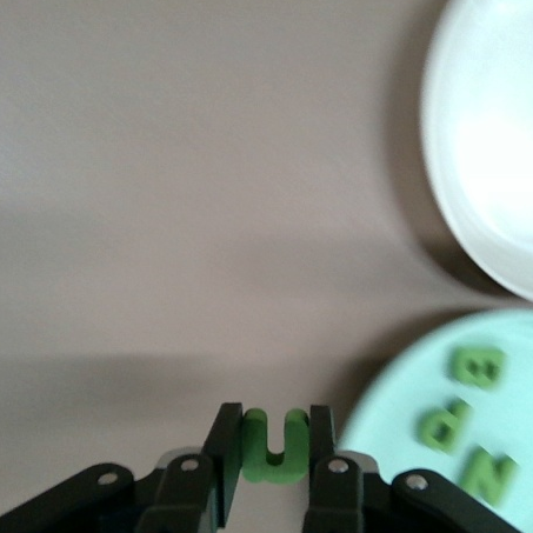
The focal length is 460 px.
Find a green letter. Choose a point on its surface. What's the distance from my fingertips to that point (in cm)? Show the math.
Where the fingertips would meet: at (275, 444), depth ≈ 16.4 cm
Green letter: at (439, 428), depth ≈ 26.9 cm
Ahead = object depth − fingertip depth = 26.9 − 16.4 = 10.5 cm
Right of the fingertips ≈ 9.1 cm
Down from the fingertips ≈ 3.0 cm
Total distance = √(ahead² + right² + down²) = √(10.5² + 9.1² + 3.0²) = 14.2 cm
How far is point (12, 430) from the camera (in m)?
0.222
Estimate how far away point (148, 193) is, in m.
0.223
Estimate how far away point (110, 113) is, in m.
0.215
